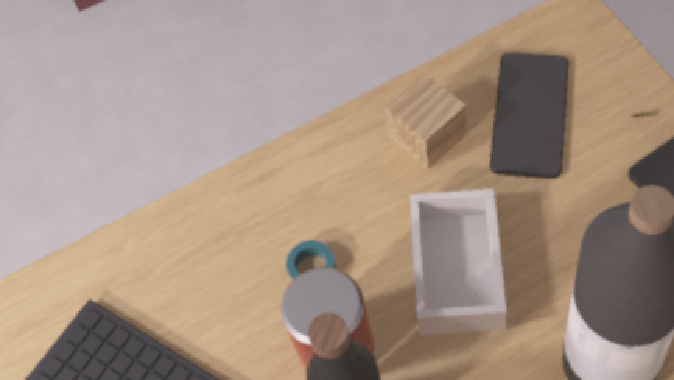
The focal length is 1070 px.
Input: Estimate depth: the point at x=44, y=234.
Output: 2027 mm
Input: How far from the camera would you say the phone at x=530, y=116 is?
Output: 1133 mm
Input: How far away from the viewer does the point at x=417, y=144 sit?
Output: 1097 mm
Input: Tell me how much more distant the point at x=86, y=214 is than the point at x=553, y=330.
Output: 1014 mm
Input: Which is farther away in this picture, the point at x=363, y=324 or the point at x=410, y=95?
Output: the point at x=410, y=95
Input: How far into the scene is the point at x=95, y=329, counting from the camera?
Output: 1064 mm
